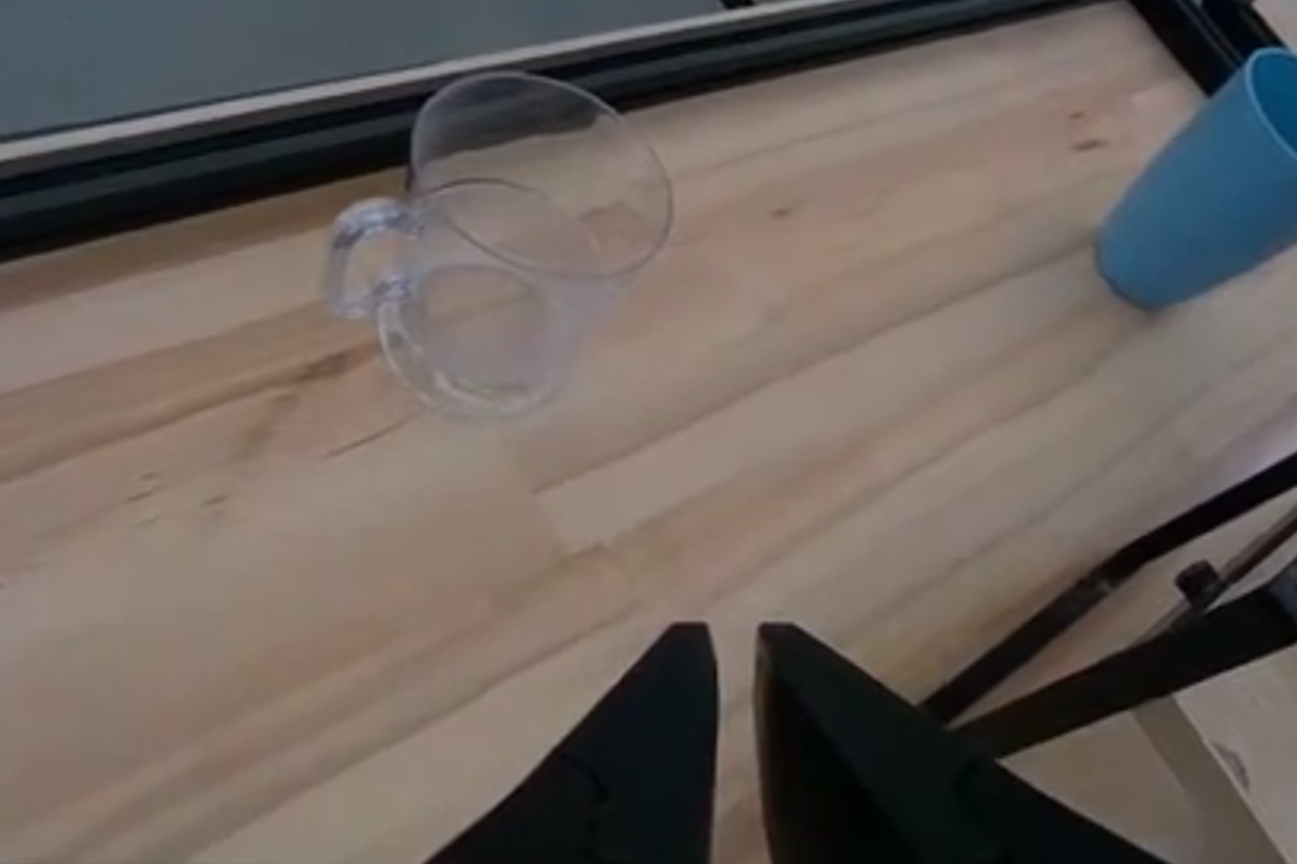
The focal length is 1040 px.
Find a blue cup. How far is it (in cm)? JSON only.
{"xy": [1273, 164], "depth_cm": 41.3}
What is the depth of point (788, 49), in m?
0.46
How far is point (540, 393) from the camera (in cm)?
34.7
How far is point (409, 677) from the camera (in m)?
0.29
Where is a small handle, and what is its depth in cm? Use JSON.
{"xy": [374, 218], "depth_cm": 26.1}
